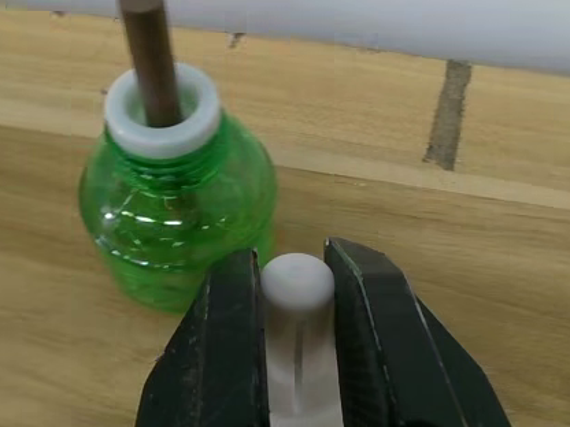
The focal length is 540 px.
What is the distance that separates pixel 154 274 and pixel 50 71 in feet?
0.381

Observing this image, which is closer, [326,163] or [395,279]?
[395,279]

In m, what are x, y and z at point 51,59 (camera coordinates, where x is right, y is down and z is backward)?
(-0.092, -0.060, -0.201)

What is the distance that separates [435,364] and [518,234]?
114 millimetres

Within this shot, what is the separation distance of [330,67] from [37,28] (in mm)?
121

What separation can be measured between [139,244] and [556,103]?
0.162m

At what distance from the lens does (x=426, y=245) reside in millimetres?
165

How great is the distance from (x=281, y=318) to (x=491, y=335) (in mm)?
85

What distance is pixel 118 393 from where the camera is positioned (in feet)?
0.448

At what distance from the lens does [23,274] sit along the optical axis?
0.151 m

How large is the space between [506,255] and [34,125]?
16.1cm

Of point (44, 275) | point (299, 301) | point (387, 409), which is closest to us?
point (387, 409)

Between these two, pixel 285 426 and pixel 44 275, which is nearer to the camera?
pixel 285 426

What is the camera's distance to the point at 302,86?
19.7 centimetres

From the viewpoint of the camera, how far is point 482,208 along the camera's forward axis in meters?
0.173

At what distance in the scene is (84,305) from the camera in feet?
0.484

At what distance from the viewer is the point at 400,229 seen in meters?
0.167

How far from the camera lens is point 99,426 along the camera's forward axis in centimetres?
13.2

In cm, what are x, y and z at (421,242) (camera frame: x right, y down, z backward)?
(4.1, 0.9, -16.5)

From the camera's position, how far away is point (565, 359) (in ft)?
0.487

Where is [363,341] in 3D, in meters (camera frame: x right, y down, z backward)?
(0.010, 0.017, -0.073)

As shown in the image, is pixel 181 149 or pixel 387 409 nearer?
pixel 387 409

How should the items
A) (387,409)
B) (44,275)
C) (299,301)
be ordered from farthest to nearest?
(44,275)
(299,301)
(387,409)
